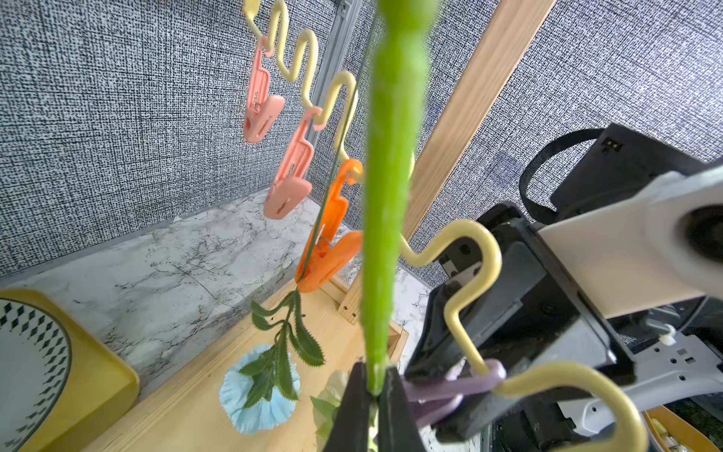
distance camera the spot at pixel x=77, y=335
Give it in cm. The camera is 30.5 cm from the spot at pixel x=77, y=335.
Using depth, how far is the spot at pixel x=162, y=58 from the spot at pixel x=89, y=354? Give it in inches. Somewhere around 14.9 in.
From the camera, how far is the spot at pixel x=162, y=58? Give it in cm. Maybe 36.3 cm.
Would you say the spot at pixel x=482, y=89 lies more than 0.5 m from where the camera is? No
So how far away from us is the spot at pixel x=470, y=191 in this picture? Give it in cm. It's about 64.3 cm away.
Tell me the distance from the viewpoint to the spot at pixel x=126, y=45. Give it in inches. 12.8 in from the camera.
